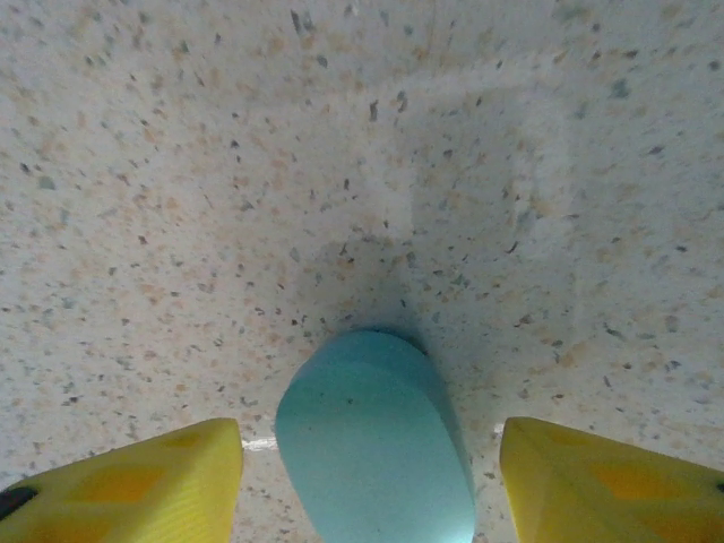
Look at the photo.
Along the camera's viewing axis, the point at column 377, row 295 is 11 cm out.
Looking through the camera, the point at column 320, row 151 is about 11 cm away.
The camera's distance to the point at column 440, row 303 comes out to 11 cm.
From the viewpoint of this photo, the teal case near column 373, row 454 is 9 cm away.
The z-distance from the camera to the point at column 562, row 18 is 9 cm.
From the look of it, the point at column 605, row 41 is 9 cm from the camera.
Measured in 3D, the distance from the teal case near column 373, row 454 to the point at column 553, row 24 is 10 cm.
